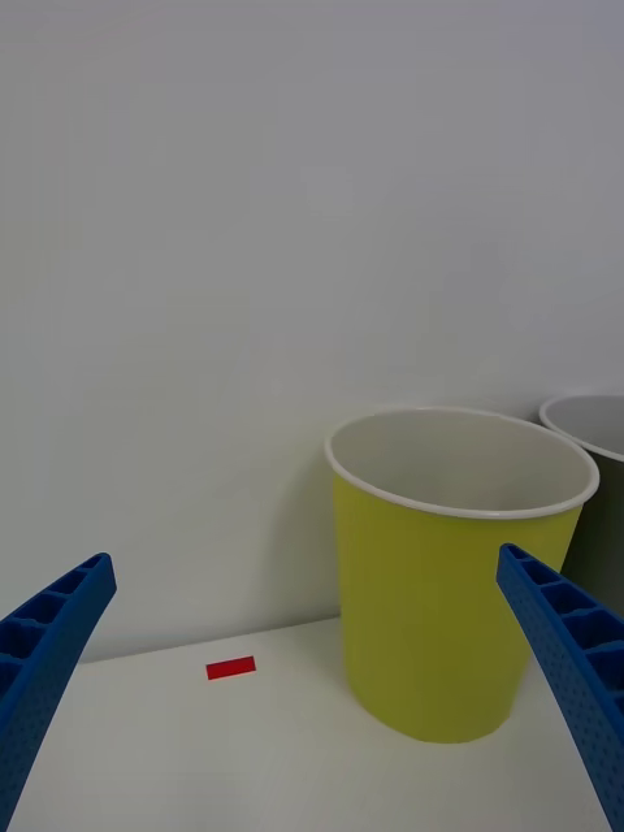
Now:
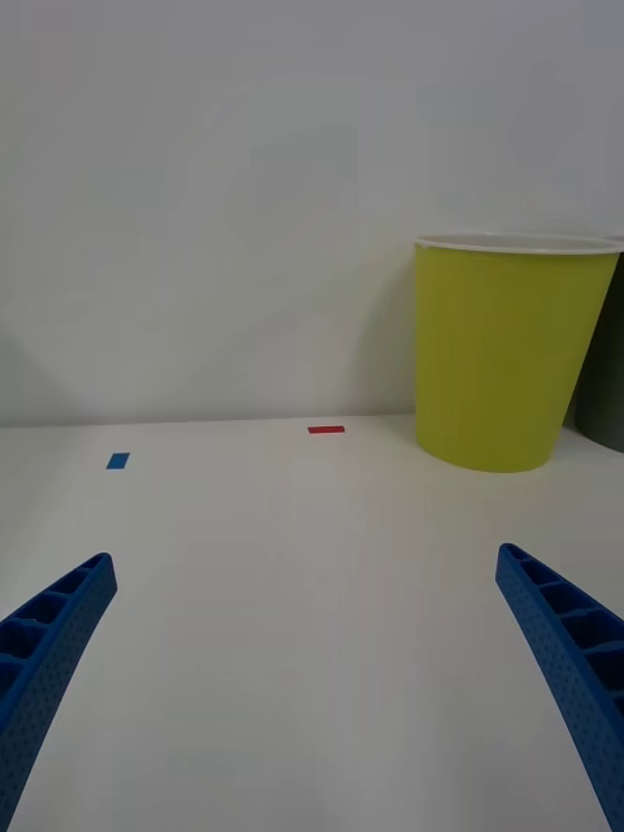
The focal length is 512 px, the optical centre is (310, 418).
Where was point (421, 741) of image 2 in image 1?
out of view
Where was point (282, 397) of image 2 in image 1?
[170, 622]
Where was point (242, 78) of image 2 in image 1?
[83, 248]
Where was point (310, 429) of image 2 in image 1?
[208, 669]
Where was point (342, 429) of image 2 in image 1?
[251, 665]
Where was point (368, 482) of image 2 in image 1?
[284, 795]
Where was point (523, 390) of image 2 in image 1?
[478, 657]
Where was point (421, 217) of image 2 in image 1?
[334, 400]
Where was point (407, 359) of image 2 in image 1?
[327, 558]
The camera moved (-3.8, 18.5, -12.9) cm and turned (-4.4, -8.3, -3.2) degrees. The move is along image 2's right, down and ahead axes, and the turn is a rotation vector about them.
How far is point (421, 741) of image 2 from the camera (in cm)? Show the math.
Match in image 1: out of view, so can't triangulate
Estimated depth ≈ 27.1 cm
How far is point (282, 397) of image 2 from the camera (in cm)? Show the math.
Match in image 1: (170, 622)
Lens distortion: small
Without the rotation = (170, 622) rotated by (4.4, 8.3, 3.2) degrees = (240, 567)
Shift in y = 567 - 397 = 170 px
Pixels from centre = 567 - 418 = 149 px
Depth = (focal length × move down - pixels from centre × move ahead) / shift = (512 × 18.5 - 149 × (-12.9)) / 170 = (9472 - (-1922.1)) / 170 = 11394.1 / 170 = 67.0 cm
